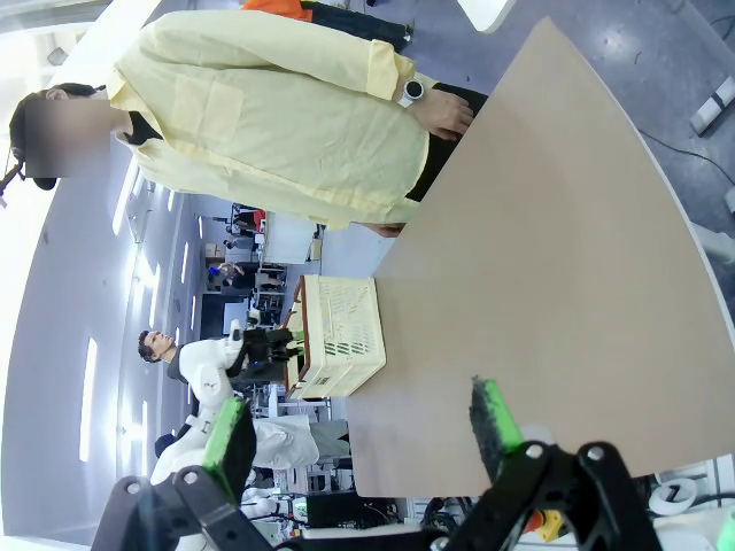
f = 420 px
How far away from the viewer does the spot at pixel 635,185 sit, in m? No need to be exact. It's 0.36 m away.
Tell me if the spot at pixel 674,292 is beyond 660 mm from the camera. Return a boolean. False
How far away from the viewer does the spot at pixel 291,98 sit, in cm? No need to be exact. Around 72 cm.
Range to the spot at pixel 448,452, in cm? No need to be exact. Estimated at 70 cm.
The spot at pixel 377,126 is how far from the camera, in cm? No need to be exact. The depth is 77 cm.
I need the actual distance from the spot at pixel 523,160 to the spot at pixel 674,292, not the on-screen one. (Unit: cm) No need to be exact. Around 31 cm.
